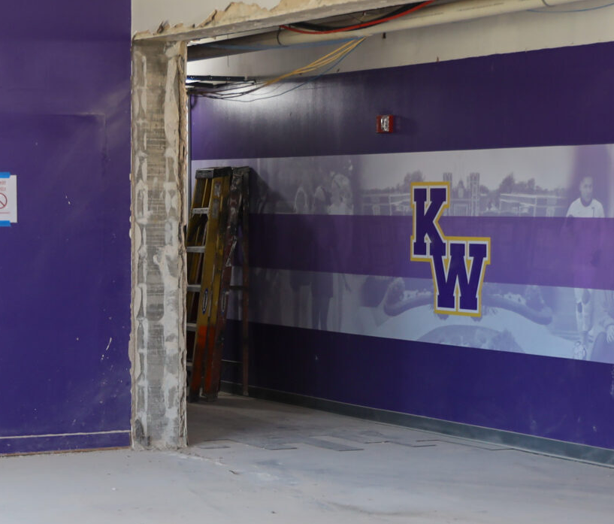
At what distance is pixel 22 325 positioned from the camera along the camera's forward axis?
858 centimetres

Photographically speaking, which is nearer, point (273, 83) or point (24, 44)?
point (24, 44)

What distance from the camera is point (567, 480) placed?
310 inches

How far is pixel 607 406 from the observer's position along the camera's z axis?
8364mm

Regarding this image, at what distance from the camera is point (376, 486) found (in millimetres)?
7608

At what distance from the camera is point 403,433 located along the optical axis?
9.56 metres

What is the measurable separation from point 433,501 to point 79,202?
9.47ft

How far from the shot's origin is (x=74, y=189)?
28.7ft

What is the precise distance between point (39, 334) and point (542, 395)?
9.66 ft

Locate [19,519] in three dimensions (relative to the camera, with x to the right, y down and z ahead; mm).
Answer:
(-1297, 1162, 6722)

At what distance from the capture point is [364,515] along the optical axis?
6880 mm

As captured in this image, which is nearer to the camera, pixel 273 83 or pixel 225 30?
pixel 225 30

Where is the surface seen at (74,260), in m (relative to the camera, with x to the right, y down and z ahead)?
(-1.36, -0.01, 8.75)

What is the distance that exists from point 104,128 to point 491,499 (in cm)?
323

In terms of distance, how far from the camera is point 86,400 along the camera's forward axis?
8765 mm

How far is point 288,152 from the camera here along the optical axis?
435 inches

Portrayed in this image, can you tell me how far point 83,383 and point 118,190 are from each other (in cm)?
116

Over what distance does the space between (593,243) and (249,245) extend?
3593mm

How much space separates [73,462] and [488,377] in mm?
2595

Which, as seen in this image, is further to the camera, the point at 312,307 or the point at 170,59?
the point at 312,307

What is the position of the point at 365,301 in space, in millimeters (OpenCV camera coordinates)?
(396, 272, 10223)
